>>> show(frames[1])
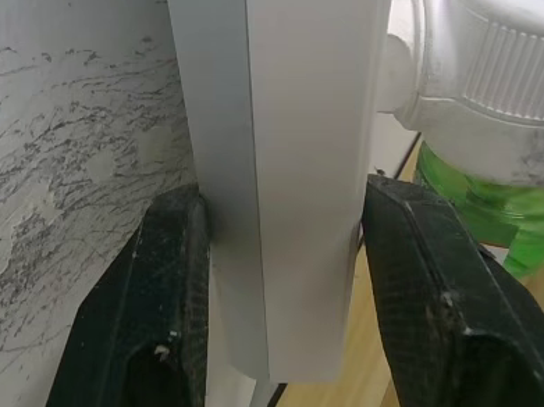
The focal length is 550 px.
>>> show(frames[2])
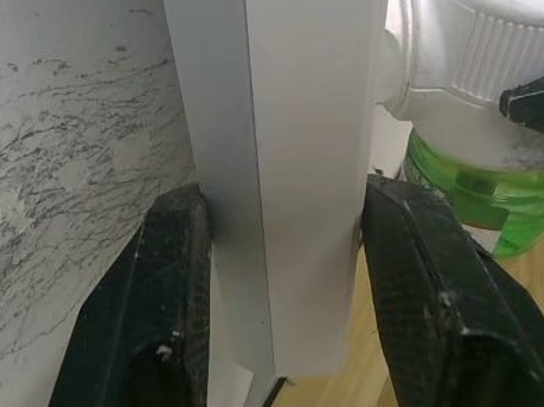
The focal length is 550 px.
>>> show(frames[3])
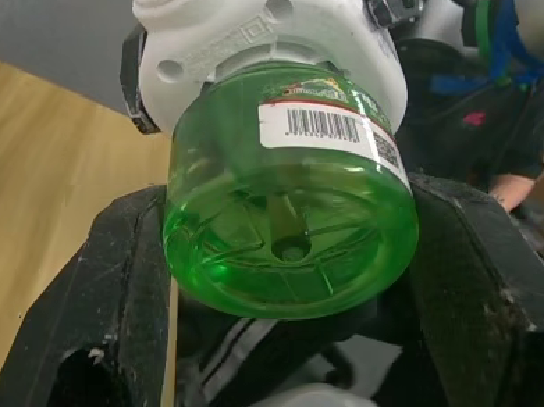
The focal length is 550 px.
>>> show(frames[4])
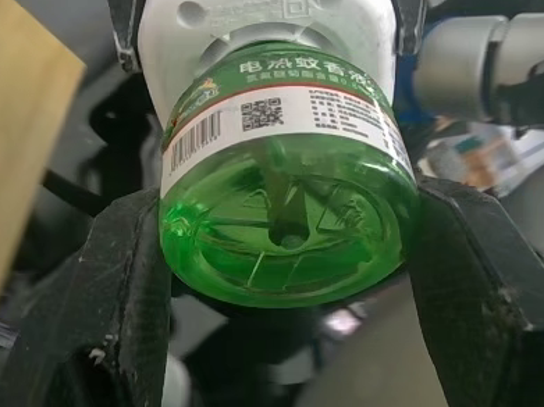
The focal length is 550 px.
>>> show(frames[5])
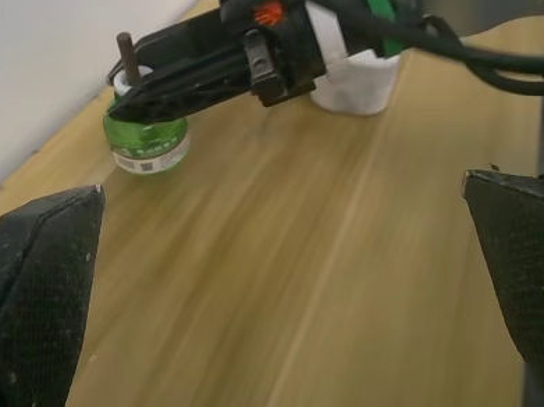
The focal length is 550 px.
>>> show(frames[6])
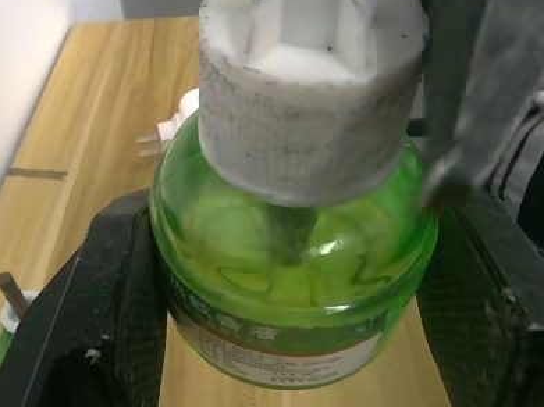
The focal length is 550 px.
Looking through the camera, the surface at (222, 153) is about 6.3 centimetres away.
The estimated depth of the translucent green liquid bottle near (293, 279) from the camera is 6.9 centimetres.
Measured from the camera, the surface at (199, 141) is 6.7 centimetres away.
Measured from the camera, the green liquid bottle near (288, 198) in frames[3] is 8.8 centimetres away.
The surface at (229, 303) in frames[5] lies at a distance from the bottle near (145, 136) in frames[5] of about 10.6 centimetres.
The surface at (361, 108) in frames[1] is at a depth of 7.8 centimetres.
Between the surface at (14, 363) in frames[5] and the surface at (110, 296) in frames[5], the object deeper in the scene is the surface at (110, 296) in frames[5].
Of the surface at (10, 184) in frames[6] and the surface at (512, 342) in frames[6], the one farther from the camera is the surface at (10, 184) in frames[6].
